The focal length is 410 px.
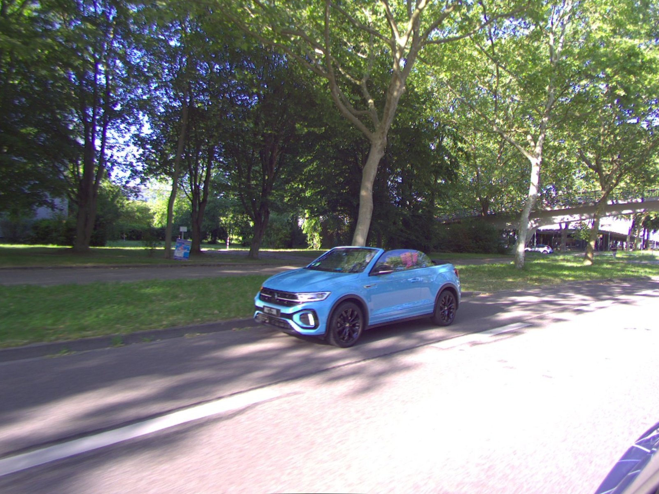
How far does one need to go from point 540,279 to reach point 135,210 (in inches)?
2441

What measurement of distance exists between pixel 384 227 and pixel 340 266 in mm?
16801

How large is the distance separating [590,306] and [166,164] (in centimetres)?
1941

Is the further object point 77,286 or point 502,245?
point 502,245

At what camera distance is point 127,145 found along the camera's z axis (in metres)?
21.3

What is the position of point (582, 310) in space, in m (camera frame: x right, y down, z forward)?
(5.84, 1.42, 9.67)

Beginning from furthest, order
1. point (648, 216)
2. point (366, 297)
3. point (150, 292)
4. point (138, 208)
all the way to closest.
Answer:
point (648, 216) → point (138, 208) → point (150, 292) → point (366, 297)

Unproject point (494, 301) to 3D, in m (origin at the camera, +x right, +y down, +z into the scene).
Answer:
(4.42, 1.41, 11.17)

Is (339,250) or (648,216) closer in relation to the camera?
(339,250)

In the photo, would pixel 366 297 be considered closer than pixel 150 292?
Yes

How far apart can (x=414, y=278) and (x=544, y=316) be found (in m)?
3.66

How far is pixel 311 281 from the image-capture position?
6075mm

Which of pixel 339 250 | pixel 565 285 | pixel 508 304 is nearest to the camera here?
pixel 339 250

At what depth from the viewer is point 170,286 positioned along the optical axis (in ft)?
31.2

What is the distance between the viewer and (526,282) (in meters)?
16.1

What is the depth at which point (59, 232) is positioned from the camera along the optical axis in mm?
25693

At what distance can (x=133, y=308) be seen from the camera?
6.98m

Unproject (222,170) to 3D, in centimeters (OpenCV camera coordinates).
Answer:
(-472, -326, 1781)

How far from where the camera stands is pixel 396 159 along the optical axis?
2782cm

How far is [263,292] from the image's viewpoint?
22.6 ft

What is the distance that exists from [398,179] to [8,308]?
23.6 m

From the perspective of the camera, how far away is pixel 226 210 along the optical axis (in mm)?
51230

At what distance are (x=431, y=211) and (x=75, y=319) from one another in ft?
81.4
